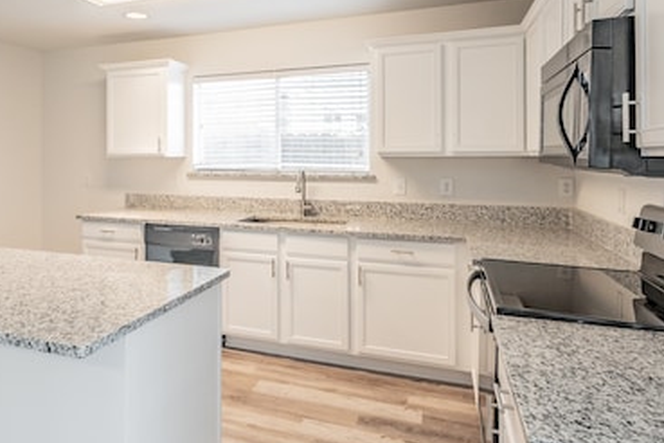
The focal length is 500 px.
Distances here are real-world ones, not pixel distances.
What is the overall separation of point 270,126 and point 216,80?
2.00 ft

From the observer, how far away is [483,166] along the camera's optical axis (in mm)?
3525

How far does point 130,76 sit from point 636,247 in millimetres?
3444

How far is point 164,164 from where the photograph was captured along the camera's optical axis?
13.5ft

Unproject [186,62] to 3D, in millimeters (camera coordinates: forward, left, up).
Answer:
(3954, 1220, 1332)

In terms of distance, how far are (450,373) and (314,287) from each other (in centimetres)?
92

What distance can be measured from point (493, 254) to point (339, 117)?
68.3 inches

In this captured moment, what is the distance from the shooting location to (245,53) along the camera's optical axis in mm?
3841

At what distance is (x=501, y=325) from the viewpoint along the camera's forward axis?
5.02 feet

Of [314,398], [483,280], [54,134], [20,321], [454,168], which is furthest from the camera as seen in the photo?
[54,134]

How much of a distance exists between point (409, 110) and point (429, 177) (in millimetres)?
559

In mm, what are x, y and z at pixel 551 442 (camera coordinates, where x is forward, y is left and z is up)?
(949, -344, -350)

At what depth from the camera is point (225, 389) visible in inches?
117

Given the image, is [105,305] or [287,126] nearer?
[105,305]

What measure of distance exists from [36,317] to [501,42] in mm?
2822

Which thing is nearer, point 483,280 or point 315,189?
point 483,280

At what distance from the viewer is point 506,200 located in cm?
352

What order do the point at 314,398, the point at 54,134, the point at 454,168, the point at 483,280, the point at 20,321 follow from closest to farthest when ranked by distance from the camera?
the point at 20,321 < the point at 483,280 < the point at 314,398 < the point at 454,168 < the point at 54,134

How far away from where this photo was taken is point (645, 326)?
1525 mm

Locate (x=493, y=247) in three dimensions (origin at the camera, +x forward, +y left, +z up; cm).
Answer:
(267, -76, -11)

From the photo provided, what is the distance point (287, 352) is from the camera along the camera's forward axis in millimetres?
3497

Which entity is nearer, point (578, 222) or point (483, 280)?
point (483, 280)

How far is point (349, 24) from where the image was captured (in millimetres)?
3644
